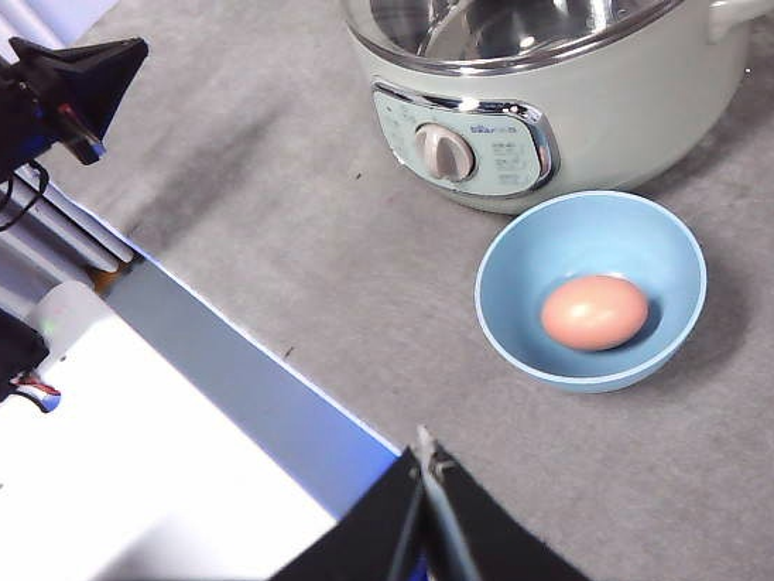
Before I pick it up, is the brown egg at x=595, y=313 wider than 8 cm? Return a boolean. False
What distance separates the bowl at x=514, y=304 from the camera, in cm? 38.5 cm
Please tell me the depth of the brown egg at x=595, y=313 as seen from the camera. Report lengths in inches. 14.0 in
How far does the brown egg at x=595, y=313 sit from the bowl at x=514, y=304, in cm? 5.1 cm
